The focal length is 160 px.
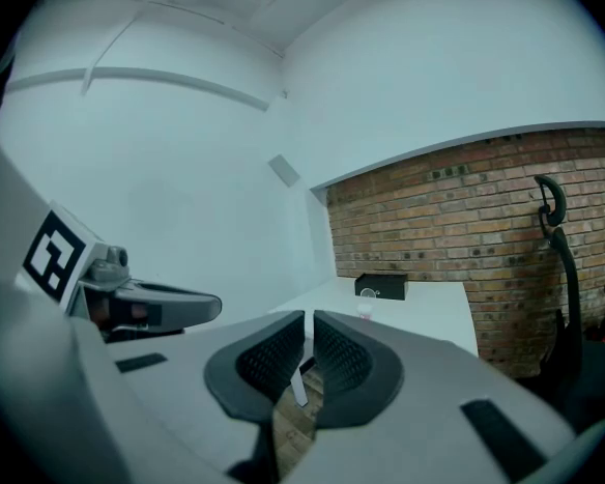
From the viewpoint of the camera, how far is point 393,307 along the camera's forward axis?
0.561m

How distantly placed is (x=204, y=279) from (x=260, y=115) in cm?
117.4

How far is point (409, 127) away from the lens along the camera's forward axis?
1.755 feet

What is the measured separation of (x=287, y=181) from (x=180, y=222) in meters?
0.724

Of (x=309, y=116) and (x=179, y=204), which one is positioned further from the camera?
(x=309, y=116)

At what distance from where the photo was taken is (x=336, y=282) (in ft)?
3.342

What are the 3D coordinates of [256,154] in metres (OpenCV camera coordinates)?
(-0.311, -0.575, 0.939)

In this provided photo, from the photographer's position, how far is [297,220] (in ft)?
3.485

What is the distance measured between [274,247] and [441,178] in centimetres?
102.7

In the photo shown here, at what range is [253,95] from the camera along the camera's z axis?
2.780ft

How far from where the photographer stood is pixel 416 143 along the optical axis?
0.534 m

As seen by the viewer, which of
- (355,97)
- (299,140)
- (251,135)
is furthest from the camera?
(299,140)

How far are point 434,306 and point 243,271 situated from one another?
91.8 cm

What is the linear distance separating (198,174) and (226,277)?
0.556m

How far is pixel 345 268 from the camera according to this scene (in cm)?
108.1

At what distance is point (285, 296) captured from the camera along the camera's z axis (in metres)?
1.007

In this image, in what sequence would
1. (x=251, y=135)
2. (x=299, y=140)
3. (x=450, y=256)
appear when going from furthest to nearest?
(x=299, y=140), (x=251, y=135), (x=450, y=256)

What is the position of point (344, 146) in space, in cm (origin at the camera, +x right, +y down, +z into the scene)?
(23.8, -55.0, 79.4)

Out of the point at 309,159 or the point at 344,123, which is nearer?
the point at 344,123

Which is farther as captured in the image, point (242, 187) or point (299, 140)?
point (299, 140)

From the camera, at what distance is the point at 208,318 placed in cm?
13.1

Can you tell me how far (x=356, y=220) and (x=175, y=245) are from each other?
1.019 meters

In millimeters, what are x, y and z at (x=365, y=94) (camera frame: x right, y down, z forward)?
(341, -825, 632)
